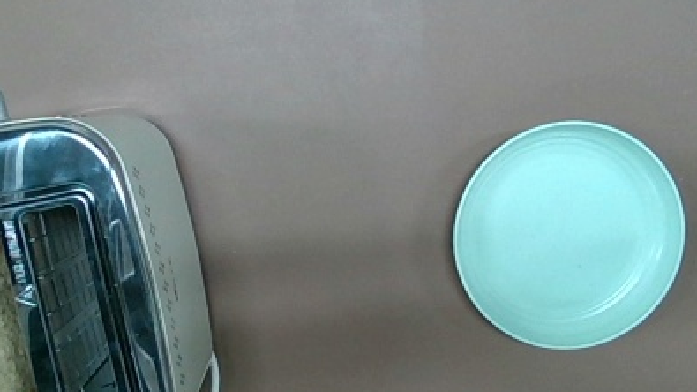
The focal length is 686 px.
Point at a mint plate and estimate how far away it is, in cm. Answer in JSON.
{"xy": [571, 235], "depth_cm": 60.1}
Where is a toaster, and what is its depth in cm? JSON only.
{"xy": [152, 246], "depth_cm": 45.1}
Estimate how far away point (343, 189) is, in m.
0.606
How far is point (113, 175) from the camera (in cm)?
42.5
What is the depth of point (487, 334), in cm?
61.7
